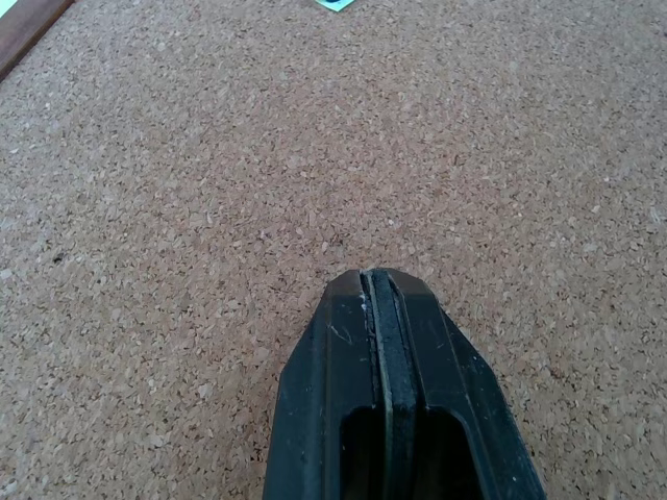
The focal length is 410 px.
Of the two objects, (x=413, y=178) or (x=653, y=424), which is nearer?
(x=653, y=424)

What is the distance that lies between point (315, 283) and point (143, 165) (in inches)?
2.59

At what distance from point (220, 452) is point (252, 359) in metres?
0.021

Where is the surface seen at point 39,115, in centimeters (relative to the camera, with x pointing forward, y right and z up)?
(13.4, -9.7, 4.6)

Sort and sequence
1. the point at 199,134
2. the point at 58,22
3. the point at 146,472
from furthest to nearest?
the point at 58,22 → the point at 199,134 → the point at 146,472

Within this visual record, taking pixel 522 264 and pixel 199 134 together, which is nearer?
pixel 522 264

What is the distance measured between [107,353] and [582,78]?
0.169 m

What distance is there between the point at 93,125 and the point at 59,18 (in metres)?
0.062

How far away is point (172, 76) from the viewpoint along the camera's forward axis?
0.141m

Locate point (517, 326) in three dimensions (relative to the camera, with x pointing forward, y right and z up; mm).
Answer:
(102, 46, -18)

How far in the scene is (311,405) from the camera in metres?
0.060

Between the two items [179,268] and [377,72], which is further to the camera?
[377,72]

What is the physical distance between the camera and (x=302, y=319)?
103 mm

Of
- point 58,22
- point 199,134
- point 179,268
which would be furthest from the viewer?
point 58,22

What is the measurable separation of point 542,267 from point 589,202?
0.028m

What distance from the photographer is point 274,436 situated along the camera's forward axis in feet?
0.189

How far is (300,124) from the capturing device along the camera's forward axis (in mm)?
131

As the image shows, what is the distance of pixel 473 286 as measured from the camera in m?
0.107

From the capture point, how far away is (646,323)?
0.102m

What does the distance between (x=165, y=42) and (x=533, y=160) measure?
0.442ft

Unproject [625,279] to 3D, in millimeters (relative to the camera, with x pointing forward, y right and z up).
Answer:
(107, 77, -7)

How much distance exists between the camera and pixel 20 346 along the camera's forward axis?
0.100 meters

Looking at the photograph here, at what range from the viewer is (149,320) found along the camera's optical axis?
103mm
